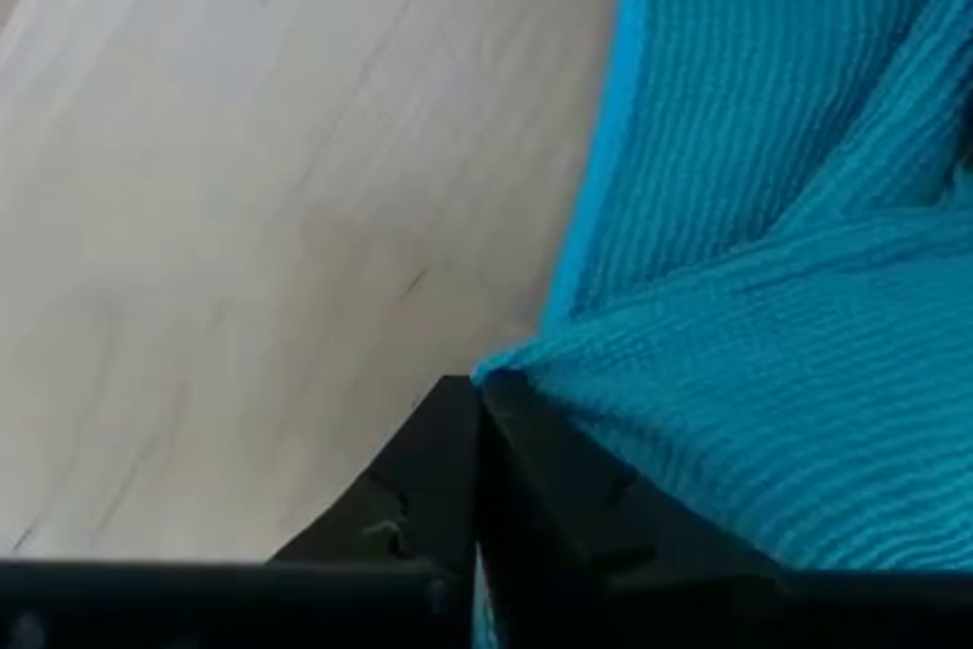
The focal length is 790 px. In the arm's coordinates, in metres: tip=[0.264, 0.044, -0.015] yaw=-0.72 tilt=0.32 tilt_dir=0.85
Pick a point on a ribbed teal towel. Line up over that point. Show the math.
Ribbed teal towel: at (853, 337)
Going straight down, the gripper lands at: (471, 413)
Gap right in the image: about 0.047 m
Gap up in the image: about 0.011 m
Image right, in the arm's axes = (cos(yaw), sin(yaw)) = (cos(-0.72), sin(-0.72)) = (0.752, -0.659)
Image up, in the arm's axes = (-sin(yaw), cos(yaw)) = (0.659, 0.752)
Move = gap right * image right + gap up * image up = 0.047 * (0.752, -0.659) + 0.011 * (0.659, 0.752) = (0.043, -0.023) m
New position = tip + move = (0.264, 0.044) + (0.043, -0.023) = (0.307, 0.021) m
Distance to move = sqrt(0.043^2 + (-0.023)^2) = 0.049 m
Already lined up (within 0.02 m)? 0.049 >= 0.02, so no
